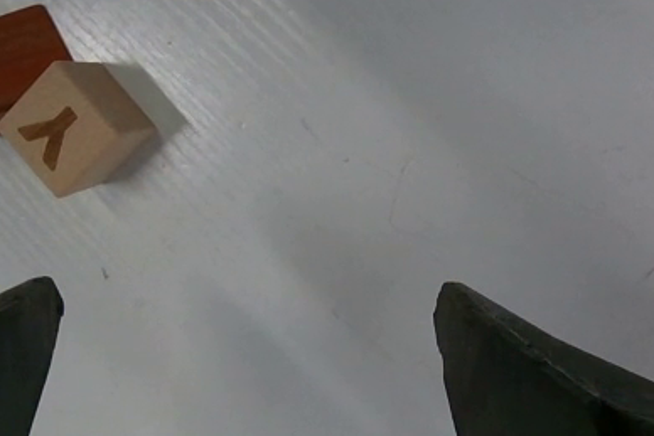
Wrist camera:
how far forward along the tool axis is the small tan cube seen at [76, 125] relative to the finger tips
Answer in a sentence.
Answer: Looking down the gripper's axis, the fingertips are behind the small tan cube seen at [76, 125] by 64mm.
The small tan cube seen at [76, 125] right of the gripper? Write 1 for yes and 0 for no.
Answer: 0
